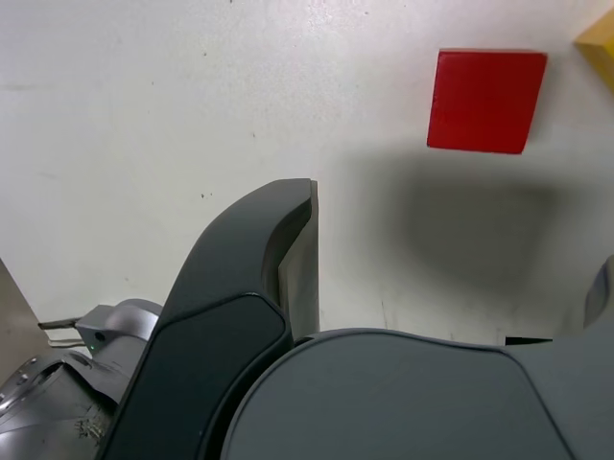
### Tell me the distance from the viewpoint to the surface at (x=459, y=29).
6.9 inches

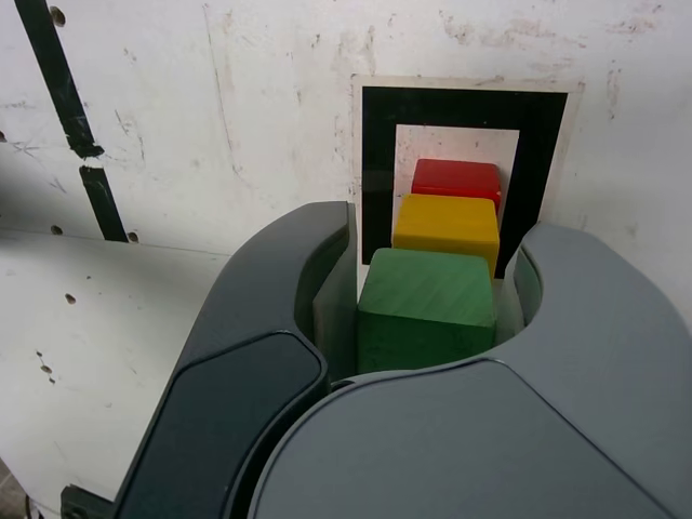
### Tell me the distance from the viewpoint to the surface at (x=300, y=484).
2.1 inches

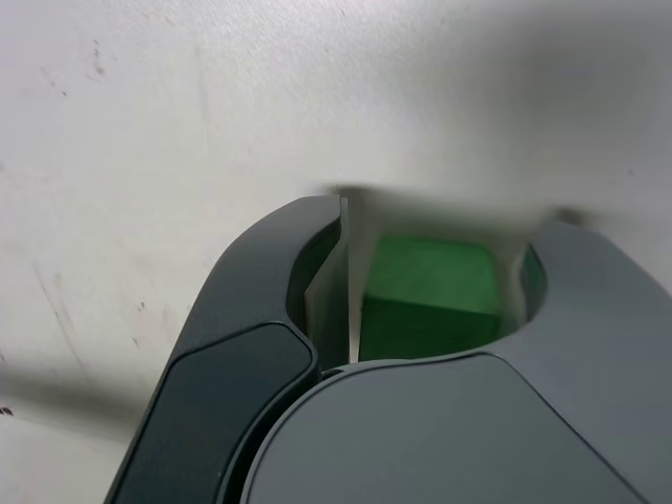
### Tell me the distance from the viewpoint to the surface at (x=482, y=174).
5.2 inches

